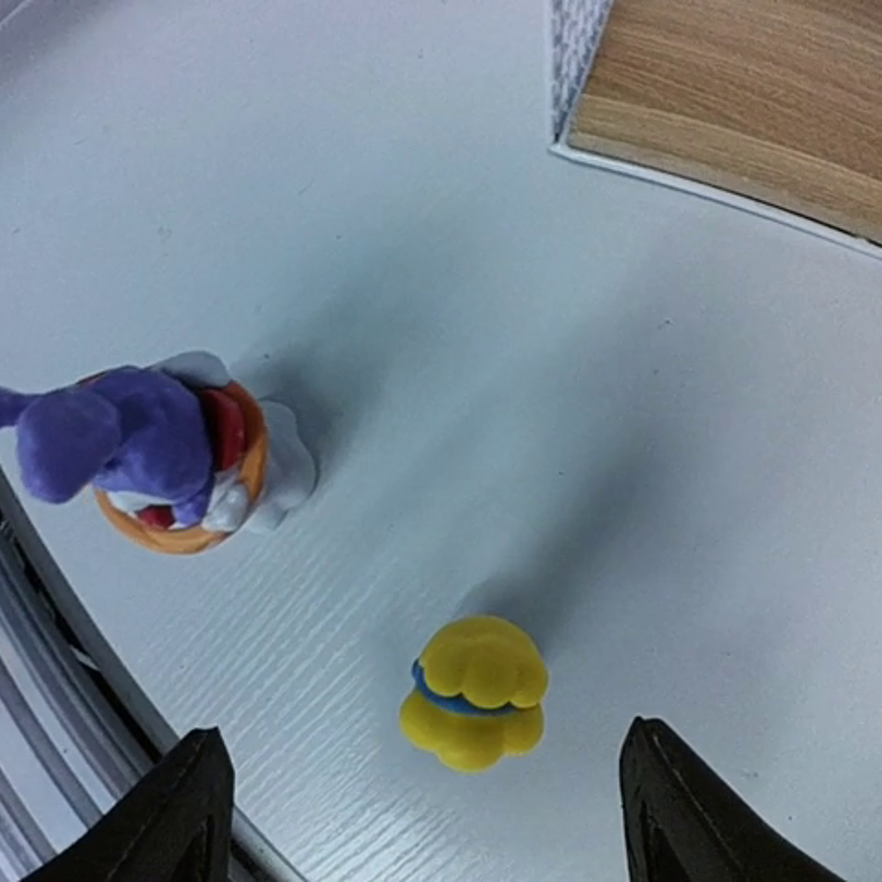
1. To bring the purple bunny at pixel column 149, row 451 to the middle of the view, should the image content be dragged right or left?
right
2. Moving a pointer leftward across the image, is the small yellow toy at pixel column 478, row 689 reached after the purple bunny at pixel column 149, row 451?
no
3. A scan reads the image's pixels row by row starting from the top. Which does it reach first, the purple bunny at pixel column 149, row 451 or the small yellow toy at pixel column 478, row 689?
the purple bunny
